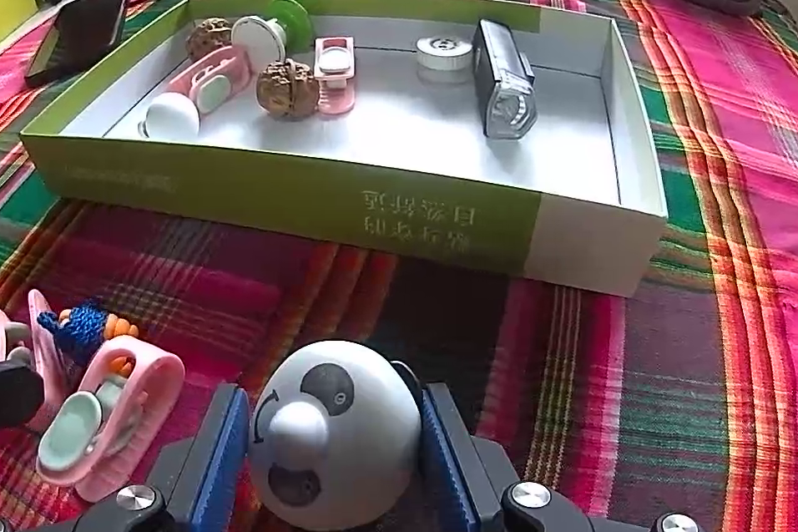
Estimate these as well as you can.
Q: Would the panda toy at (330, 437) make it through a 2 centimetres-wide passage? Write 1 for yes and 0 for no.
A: 0
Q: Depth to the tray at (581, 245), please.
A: about 13.6 centimetres
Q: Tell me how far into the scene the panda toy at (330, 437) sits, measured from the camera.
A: about 10.5 centimetres
